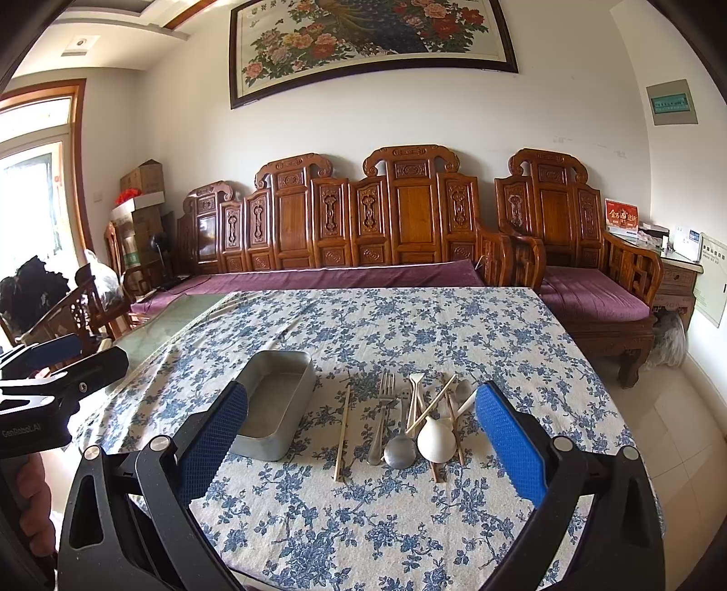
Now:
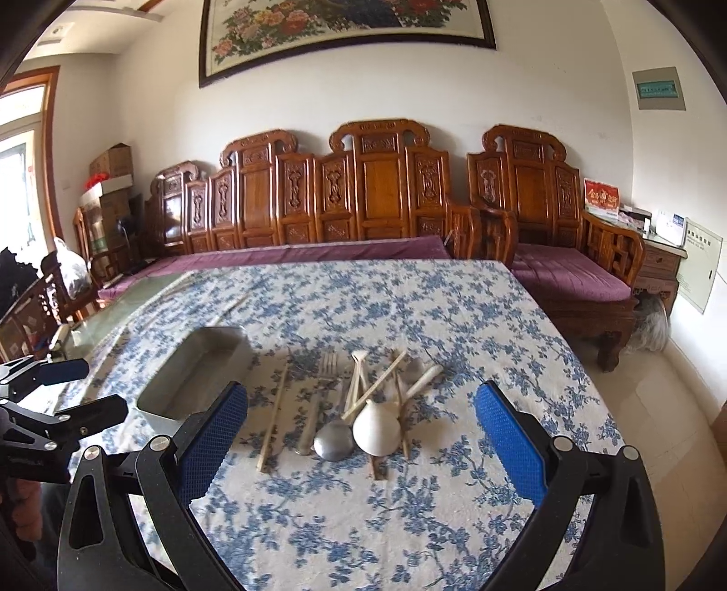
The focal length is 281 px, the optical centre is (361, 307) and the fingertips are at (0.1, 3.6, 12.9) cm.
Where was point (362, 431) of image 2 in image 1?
[425, 442]
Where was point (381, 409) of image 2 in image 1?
[439, 424]
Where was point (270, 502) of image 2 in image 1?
[347, 506]
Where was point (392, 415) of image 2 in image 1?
[448, 429]
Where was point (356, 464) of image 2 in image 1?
[419, 471]
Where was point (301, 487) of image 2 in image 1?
[374, 491]
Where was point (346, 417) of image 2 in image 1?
[409, 432]
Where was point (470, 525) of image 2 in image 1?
[514, 516]
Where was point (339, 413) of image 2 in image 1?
[402, 429]
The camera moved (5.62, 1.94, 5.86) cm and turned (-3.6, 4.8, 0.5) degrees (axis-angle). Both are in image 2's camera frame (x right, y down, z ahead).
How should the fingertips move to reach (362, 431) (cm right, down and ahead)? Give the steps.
Same point in image 1: (425, 442)
Lens distortion: too large to triangulate
Depth by eye ≈ 28.7 cm
Right of the camera ≈ 0.1 cm
Down from the camera ≈ 13.6 cm
Offset = (right, down, depth) - fingertips = (0.1, 13.6, 28.7) - (0.1, 3.6, 12.9) = (0.0, 10.0, 15.8) cm
Between the fingers? no
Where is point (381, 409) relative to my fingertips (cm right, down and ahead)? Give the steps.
Same point in image 1: (439, 424)
Lens distortion: too large to triangulate
Depth by eye ≈ 31.4 cm
Right of the camera ≈ 2.3 cm
Down from the camera ≈ 12.0 cm
Offset = (right, down, depth) - fingertips = (2.3, 12.0, 31.4) - (0.1, 3.6, 12.9) = (2.2, 8.4, 18.5) cm
Between the fingers? no
